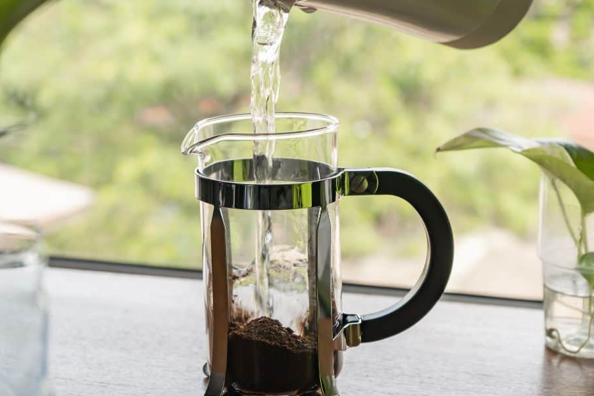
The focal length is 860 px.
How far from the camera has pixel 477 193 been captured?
3187mm

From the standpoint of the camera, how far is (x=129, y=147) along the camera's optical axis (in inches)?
133

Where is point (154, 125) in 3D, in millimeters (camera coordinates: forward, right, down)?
(3410, -567, -289)

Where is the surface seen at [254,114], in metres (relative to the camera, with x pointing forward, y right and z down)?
(0.66, -0.03, -0.06)

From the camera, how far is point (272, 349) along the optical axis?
620 mm

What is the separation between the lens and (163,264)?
3.16 ft

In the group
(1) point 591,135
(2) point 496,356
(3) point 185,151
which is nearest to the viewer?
(3) point 185,151

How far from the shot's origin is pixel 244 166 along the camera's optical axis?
0.66 meters

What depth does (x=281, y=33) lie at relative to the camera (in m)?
0.70

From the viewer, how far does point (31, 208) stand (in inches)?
126

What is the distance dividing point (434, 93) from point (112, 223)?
1350 mm

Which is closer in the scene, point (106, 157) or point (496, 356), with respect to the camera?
point (496, 356)

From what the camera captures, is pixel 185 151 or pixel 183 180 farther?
pixel 183 180

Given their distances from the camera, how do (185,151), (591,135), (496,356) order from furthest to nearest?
(591,135), (496,356), (185,151)

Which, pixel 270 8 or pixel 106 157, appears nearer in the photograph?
pixel 270 8

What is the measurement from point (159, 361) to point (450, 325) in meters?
0.28

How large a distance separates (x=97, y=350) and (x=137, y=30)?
2643 mm

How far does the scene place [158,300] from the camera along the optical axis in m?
0.88

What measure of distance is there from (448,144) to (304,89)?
253cm

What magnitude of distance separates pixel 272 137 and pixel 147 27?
2793 mm

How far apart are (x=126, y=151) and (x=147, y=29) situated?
483 millimetres

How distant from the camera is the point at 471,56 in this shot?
315 cm

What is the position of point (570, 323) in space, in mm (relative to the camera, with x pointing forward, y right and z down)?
(765, 241, 111)
